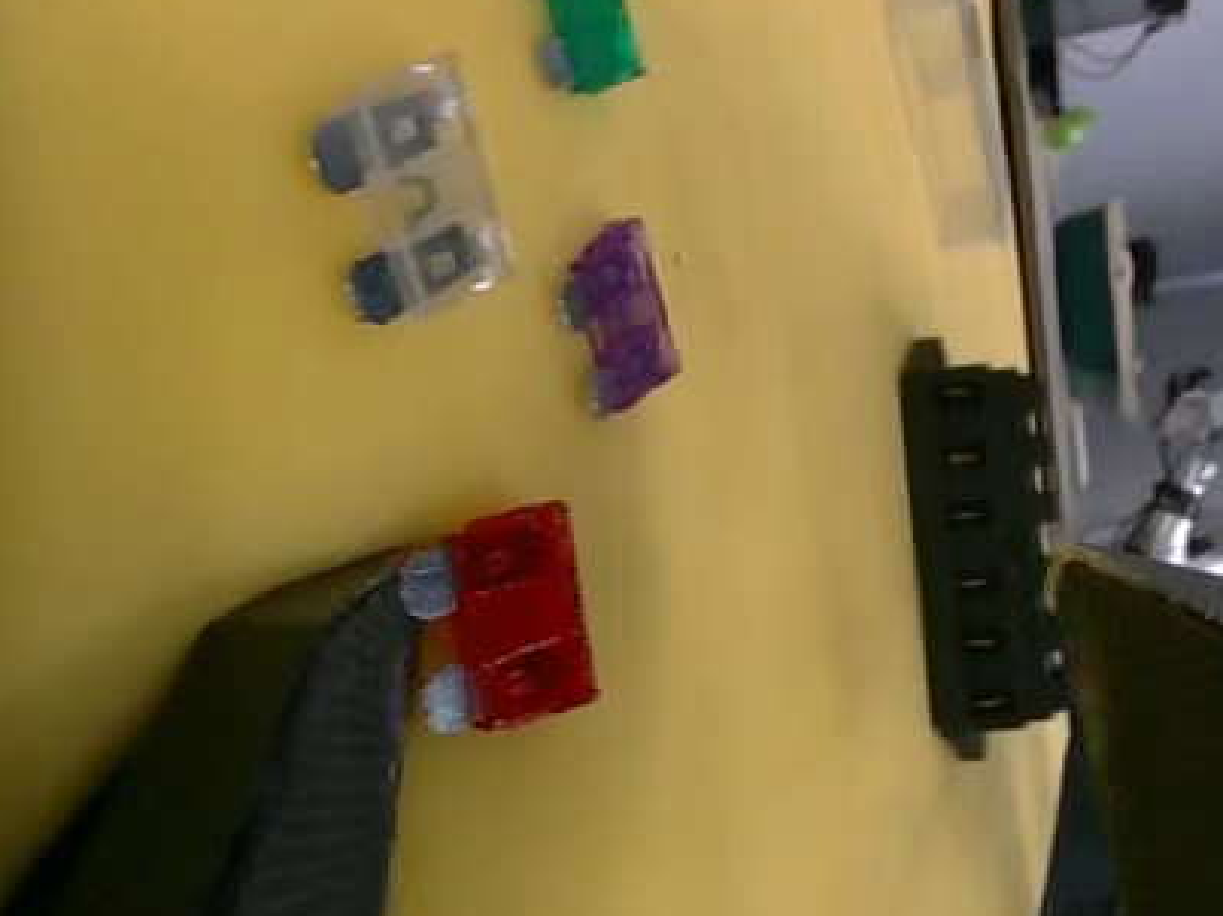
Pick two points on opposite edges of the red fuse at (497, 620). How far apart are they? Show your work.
Actual size ≈ 1.7 cm
Opposite edges: (478, 519), (518, 724)
Apparent size = sqrt((518 - 478)^2 + (724 - 519)^2) = 209 px
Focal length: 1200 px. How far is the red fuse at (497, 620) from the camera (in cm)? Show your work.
Depth = focal length * actual size / apparent size = 1200 * 1.7 / 209 = 9.8 cm
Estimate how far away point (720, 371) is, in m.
0.167
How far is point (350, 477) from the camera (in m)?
0.088
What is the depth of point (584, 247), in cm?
12.9
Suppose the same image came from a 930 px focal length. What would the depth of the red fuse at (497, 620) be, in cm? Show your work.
Depth = focal length * actual size / apparent size = 930 * 1.7 / 209 = 7.6 cm
